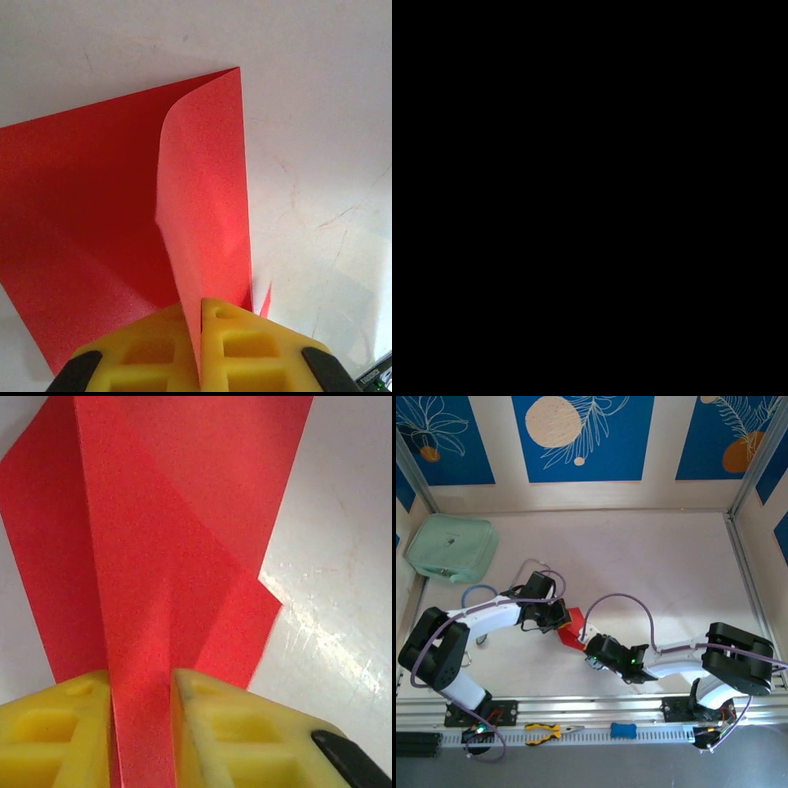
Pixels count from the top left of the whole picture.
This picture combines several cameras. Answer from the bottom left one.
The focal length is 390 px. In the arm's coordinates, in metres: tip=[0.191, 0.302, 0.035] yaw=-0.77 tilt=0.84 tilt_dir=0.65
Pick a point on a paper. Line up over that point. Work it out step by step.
Paper: pixel (171, 512)
Spot straight below the gripper: (141, 690)
Gap right in the image ≈ 0.011 m
Gap up in the image ≈ 0.055 m
Image right, in the arm's axes = (cos(yaw), sin(yaw)) = (cos(-0.77), sin(-0.77)) = (0.718, -0.696)
Image up, in the arm's axes = (-sin(yaw), cos(yaw)) = (0.696, 0.718)
Move = gap right × image right + gap up × image up = 0.011 × (0.718, -0.696) + 0.055 × (0.696, 0.718) = (0.046, 0.032) m
Goal = tip + move = (0.191, 0.302) + (0.046, 0.032) = (0.237, 0.334) m
Distance to move = √(0.046² + 0.032²) = 0.056 m
Already lined up (within 0.02 m)? 0.056 ≥ 0.02, so no
